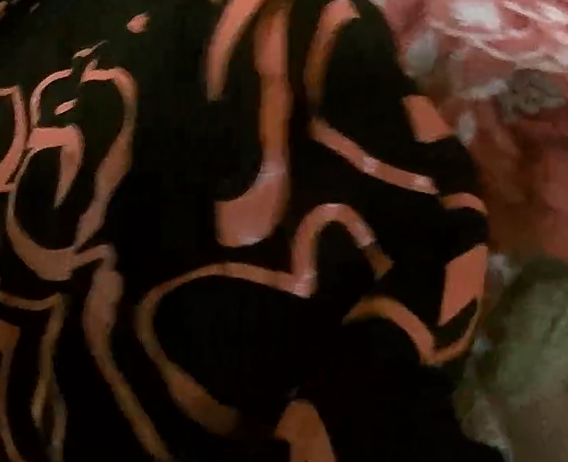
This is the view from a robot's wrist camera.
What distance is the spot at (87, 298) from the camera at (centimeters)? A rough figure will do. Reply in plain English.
The spot at (87, 298) sits 15 cm from the camera.
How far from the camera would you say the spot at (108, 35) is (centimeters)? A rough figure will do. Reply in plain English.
In this image, the depth of the spot at (108, 35) is roughly 20 cm.
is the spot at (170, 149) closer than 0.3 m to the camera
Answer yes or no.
Yes
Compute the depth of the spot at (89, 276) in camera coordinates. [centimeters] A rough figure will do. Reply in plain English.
The z-distance from the camera to the spot at (89, 276) is 16 cm.
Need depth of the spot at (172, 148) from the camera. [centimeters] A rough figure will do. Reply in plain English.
The spot at (172, 148) is at a depth of 15 cm.
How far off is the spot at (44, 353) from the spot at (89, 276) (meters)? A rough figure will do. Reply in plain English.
The distance of the spot at (89, 276) from the spot at (44, 353) is about 0.04 m.
